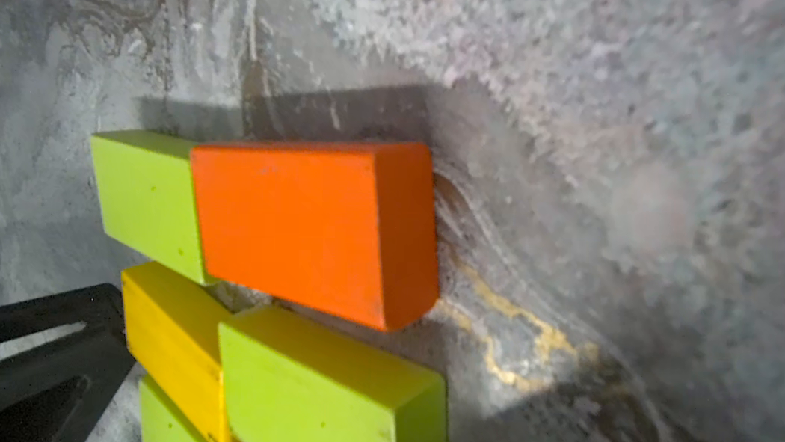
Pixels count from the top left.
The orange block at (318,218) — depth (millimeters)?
86mm

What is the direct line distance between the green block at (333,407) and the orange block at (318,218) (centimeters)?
3.4cm

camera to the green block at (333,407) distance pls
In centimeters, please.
9.5cm

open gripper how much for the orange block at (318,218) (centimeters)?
2.7cm

